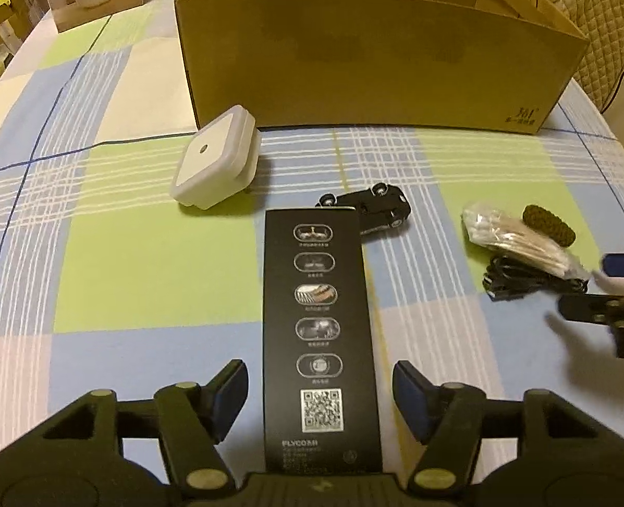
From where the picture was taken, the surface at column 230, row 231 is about 26.4 cm away.
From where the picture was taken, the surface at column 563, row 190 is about 31.2 cm away.
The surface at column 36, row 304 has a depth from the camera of 22.4 cm.
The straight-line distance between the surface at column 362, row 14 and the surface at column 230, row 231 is 17.5 cm.
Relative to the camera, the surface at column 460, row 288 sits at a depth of 25.3 cm.
